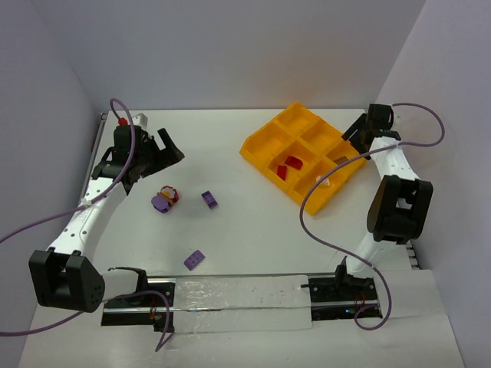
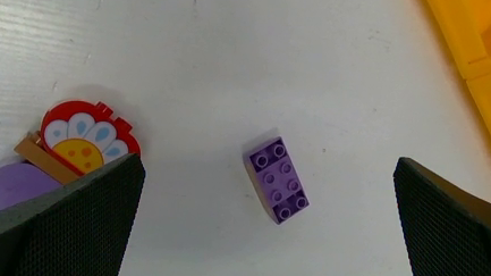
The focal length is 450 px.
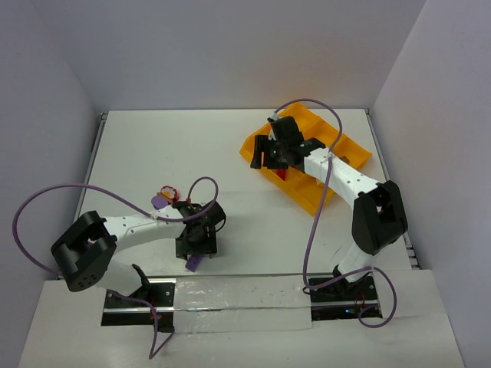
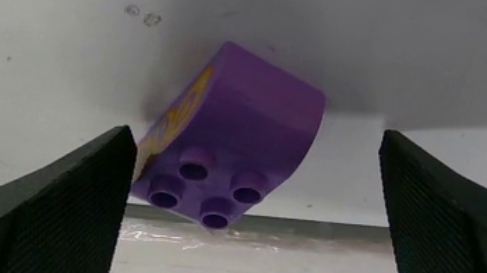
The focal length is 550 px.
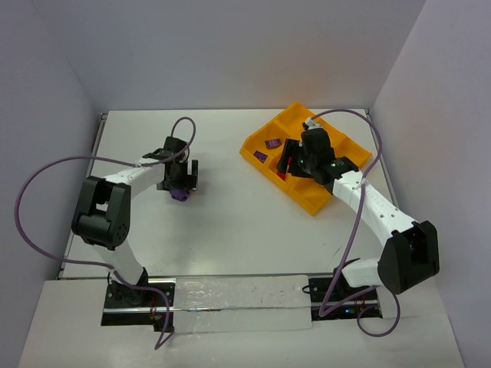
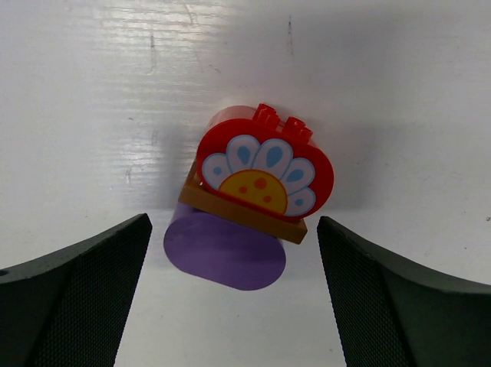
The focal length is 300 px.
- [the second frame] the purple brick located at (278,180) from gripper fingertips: 0.20 m
